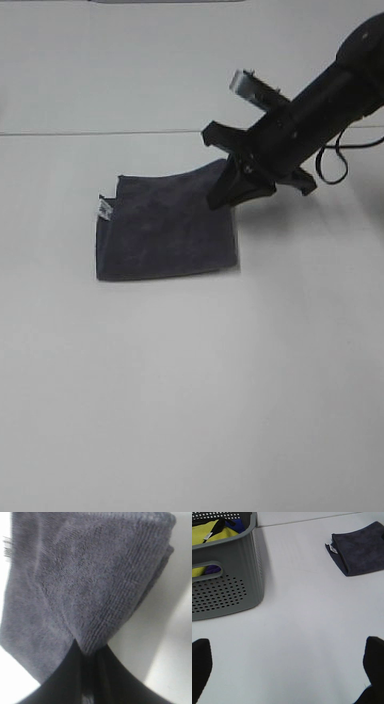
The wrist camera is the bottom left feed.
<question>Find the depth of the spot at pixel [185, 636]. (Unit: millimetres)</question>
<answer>131 mm</answer>
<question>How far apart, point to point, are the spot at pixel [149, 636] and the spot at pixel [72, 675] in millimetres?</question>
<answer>70 mm</answer>
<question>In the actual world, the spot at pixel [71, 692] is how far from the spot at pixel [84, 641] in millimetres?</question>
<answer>43 mm</answer>
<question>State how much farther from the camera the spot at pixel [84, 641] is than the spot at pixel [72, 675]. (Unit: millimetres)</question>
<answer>29 mm</answer>
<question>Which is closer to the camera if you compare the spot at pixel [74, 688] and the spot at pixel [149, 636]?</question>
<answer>the spot at pixel [74, 688]</answer>
